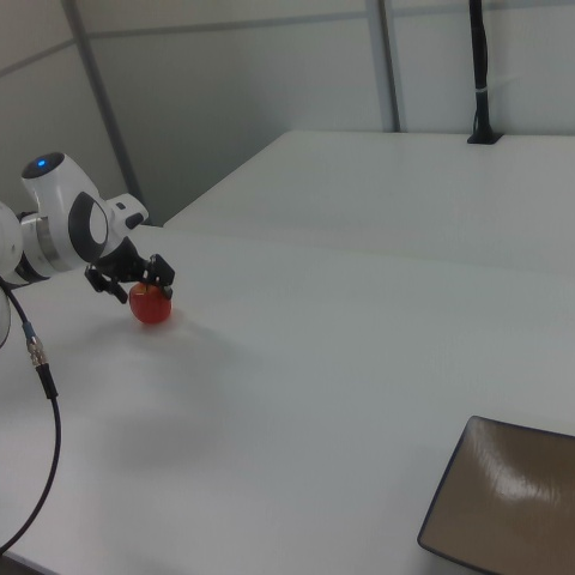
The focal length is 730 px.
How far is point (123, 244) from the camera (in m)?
1.23
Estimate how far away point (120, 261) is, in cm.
123.7
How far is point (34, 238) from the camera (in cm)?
105.8
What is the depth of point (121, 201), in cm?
123.3
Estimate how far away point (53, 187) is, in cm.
107.6
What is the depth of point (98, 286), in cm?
132.8
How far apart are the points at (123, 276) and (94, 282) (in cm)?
6.5
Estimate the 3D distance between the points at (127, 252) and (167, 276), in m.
0.09
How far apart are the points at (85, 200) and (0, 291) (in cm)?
40.1
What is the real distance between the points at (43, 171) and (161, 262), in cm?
27.2
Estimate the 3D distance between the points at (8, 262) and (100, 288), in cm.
47.7
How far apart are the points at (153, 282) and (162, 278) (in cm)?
2.2
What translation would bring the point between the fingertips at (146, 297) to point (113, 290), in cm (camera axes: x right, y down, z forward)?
-5.4, -1.4, -3.1
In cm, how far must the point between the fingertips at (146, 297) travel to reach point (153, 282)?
7.4
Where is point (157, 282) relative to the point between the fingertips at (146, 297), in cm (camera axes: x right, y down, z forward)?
3.4, -2.9, -5.9
